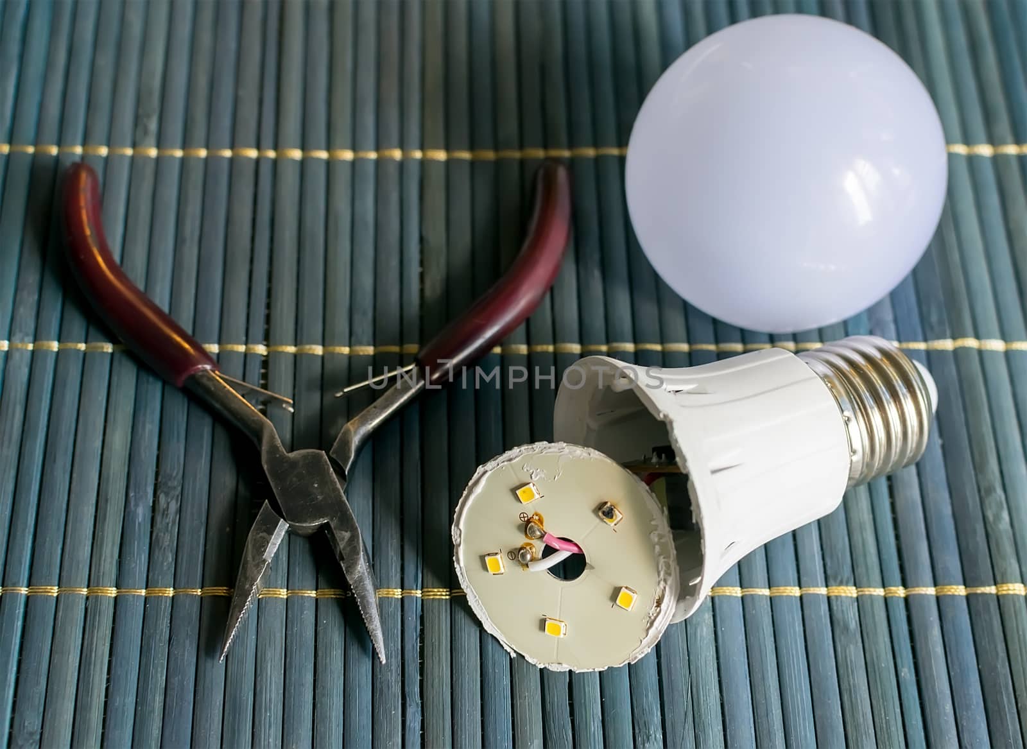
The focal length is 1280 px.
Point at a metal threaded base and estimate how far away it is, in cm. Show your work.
Position in the image: (875, 403)
Edge pixels: (848, 338), (902, 466)
Size in the image = √((902 - 848)² + (466 - 338)²) = 139 px
Physical size ≈ 2.6 cm
Distance from the camera = focal length × physical size / size in the image = 1280 × 2.6 / 139 = 23.9 cm
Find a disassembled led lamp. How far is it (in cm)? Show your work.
Position in the image: (732, 492)
Edge pixels: (470, 595), (917, 365)
Size in the image = √((917 - 470)² + (595 - 365)²) = 503 px
Physical size ≈ 9.0 cm
Distance from the camera = focal length × physical size / size in the image = 1280 × 9.0 / 503 = 22.9 cm
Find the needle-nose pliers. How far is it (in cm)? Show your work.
Position in the image: (309, 466)
Edge pixels: (157, 372), (535, 306)
Size in the image = √((535 - 157)² + (372 - 306)²) = 384 px
Physical size ≈ 7.5 cm
Distance from the camera = focal length × physical size / size in the image = 1280 × 7.5 / 384 = 25.0 cm
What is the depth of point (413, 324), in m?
0.266
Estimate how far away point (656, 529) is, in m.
0.224
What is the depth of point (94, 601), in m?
0.247
